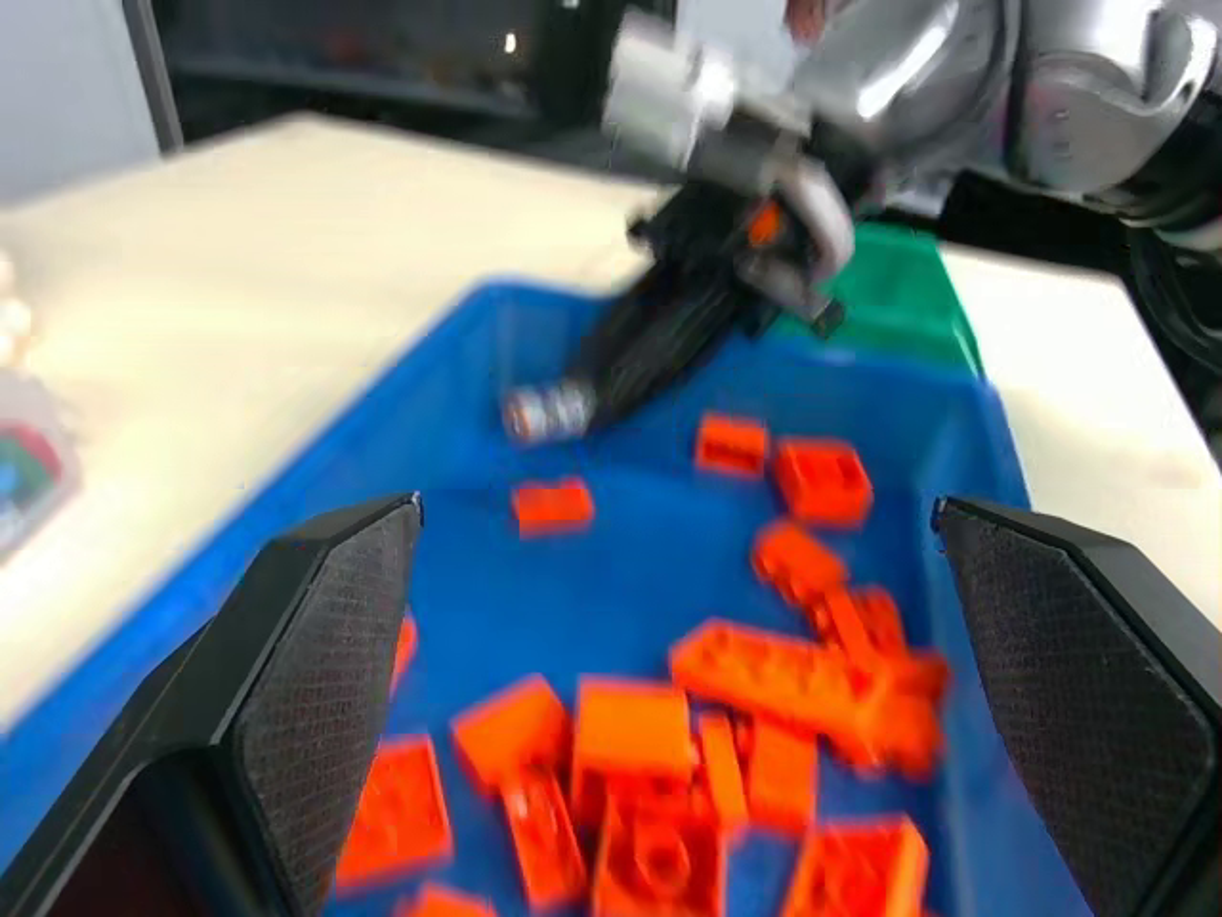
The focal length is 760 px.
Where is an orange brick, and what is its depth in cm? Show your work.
Position in the image: (520, 726)
Edge pixels: (464, 762), (565, 711)
Apparent span = sqrt((565 - 464)^2 + (762 - 711)^2) = 113 px
True span: about 3.1 cm
Depth = focal length * true span / apparent span = 760 * 3.1 / 113 = 20.8 cm
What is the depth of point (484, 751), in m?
0.204
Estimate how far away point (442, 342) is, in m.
0.297
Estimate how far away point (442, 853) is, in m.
0.189
